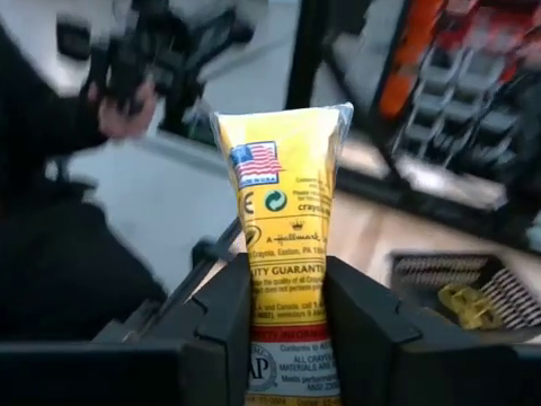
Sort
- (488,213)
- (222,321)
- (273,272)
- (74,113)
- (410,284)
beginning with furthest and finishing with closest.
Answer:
1. (488,213)
2. (74,113)
3. (410,284)
4. (273,272)
5. (222,321)

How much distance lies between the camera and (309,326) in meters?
0.087

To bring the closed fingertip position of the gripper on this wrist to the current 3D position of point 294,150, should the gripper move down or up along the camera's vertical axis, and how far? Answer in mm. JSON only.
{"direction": "up", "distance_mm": 33}

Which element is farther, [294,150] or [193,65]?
[193,65]

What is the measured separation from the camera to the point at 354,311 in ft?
0.244

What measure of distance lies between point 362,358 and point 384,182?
58.3 cm

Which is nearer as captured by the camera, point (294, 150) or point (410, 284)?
point (294, 150)

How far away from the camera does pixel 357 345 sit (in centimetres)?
7.4

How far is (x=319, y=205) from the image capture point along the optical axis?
0.310 ft

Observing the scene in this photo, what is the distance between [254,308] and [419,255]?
1.367 ft

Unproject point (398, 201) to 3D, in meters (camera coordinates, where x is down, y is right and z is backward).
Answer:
(-0.002, 0.202, -0.594)

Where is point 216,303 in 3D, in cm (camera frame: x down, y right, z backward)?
(2.0, -1.1, -7.1)

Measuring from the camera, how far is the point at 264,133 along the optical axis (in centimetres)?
10.2

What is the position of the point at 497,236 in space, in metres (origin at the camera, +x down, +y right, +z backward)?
(0.049, 0.332, -0.555)

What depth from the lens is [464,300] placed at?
18.00 inches

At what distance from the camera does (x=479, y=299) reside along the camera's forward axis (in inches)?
18.01

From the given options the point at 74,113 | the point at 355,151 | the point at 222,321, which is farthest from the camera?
the point at 355,151

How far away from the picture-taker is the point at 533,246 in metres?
0.543

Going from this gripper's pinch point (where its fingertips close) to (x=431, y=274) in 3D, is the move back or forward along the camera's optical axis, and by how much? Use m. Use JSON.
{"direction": "forward", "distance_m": 0.359}

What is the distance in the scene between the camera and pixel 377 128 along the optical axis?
563mm

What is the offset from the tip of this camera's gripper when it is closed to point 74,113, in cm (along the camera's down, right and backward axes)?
(-15.0, -29.0, -40.7)

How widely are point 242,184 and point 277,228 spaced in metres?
0.015

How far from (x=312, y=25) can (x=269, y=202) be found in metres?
0.479

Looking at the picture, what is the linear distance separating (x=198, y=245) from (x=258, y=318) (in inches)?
15.94

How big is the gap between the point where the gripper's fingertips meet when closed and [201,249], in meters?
0.379

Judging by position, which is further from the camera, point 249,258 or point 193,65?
point 193,65

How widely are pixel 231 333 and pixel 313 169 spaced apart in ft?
0.164
